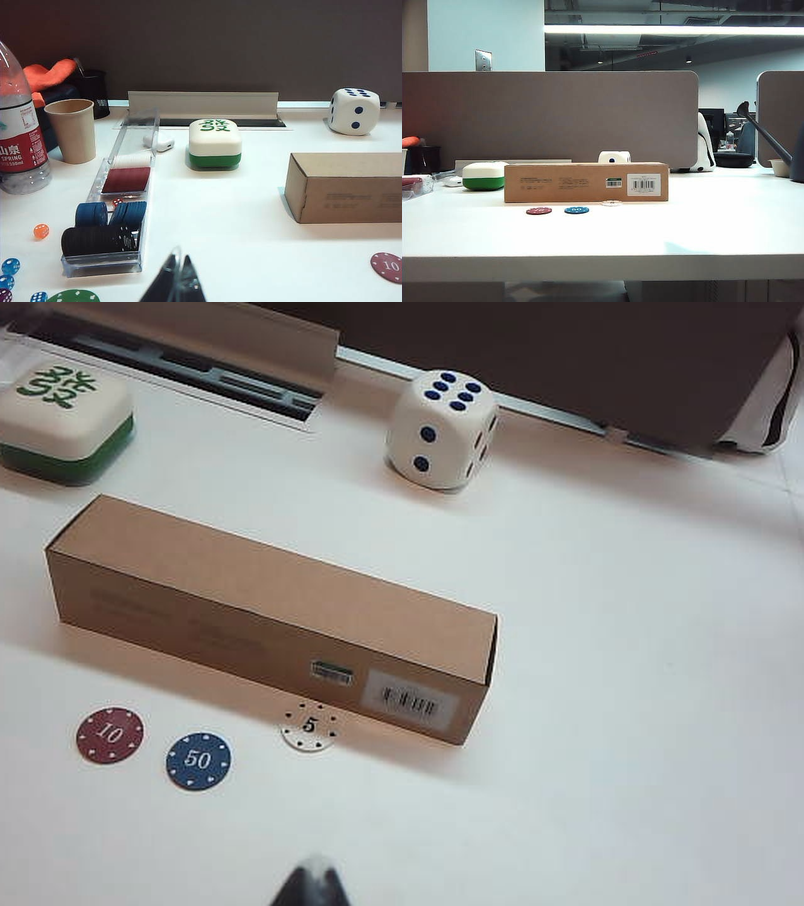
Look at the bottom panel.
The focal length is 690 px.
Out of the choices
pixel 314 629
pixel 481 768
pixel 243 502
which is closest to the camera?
pixel 314 629

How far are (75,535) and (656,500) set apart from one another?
0.557 metres

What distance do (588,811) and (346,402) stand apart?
48.5 centimetres

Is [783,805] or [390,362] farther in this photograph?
[390,362]

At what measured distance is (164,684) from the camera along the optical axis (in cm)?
46.1

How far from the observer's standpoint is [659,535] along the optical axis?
0.688 m

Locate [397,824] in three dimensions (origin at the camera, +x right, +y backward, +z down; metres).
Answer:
(-0.003, -0.428, 0.135)

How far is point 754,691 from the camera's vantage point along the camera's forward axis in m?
0.568

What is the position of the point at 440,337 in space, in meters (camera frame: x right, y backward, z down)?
(0.040, -0.741, -0.283)

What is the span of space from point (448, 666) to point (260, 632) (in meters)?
0.122

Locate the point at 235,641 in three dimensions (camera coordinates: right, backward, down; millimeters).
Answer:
(-110, -454, 25)

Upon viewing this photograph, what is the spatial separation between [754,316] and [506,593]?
35.7 cm

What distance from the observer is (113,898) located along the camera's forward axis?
367 mm

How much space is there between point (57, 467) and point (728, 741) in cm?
56.4

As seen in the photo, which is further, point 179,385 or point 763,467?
point 763,467

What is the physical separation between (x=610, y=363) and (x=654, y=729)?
393 millimetres

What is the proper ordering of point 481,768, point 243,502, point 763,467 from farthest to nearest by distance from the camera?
point 763,467 > point 243,502 > point 481,768

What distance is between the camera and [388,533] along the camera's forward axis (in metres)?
0.611

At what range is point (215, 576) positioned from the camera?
44.7cm

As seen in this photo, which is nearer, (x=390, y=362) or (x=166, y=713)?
(x=166, y=713)

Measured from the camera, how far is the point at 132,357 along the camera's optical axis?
0.720 meters

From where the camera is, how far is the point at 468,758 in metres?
0.471

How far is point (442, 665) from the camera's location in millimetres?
433
